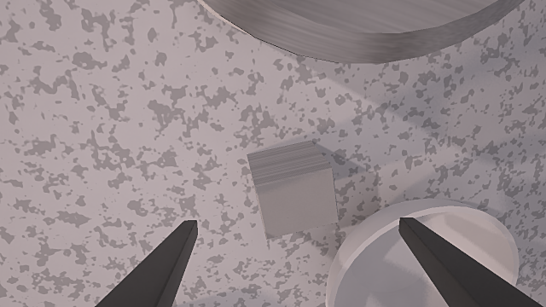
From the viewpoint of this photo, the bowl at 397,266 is 0.21m away.
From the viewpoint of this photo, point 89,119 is 0.16m away.
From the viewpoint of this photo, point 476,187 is 0.21m away.
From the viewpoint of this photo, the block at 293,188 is 0.15m away.
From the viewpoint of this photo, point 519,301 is 0.08m away.
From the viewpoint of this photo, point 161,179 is 0.17m away.
